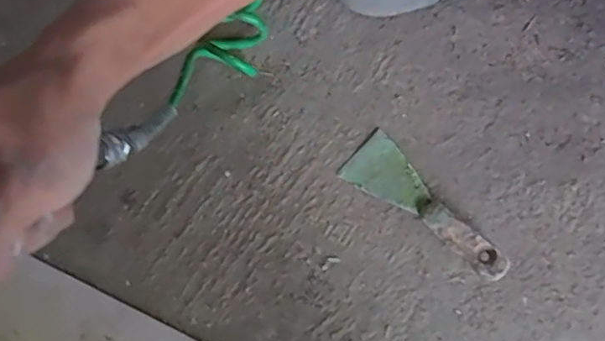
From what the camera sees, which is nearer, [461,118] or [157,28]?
[157,28]

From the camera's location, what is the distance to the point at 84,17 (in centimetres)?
29.0

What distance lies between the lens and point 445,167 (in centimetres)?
55.0

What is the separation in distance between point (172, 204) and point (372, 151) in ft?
0.616

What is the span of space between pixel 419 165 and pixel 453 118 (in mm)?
60

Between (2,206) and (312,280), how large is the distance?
0.323m

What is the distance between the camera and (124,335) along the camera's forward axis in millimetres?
500

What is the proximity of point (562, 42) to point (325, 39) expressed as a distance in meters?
0.241

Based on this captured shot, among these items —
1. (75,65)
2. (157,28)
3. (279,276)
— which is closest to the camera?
(75,65)

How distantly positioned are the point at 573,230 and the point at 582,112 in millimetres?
121

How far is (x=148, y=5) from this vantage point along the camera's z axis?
0.313 meters

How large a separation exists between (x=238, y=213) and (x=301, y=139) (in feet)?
0.295

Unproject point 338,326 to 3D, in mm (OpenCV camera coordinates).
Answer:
(31, 134, 515)

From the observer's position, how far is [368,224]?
0.533 m

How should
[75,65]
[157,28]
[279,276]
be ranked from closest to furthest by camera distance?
[75,65] → [157,28] → [279,276]

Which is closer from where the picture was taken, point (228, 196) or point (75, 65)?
point (75, 65)

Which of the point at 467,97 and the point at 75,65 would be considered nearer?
the point at 75,65

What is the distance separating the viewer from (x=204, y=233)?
0.525m

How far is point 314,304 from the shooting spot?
0.517m

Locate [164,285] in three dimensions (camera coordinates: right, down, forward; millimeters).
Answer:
(-120, 101, 515)

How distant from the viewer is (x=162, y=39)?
32.4 centimetres

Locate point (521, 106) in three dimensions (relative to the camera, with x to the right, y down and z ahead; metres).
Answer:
(0.209, -0.062, 0.574)

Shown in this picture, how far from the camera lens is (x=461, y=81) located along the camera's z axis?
57.7 cm
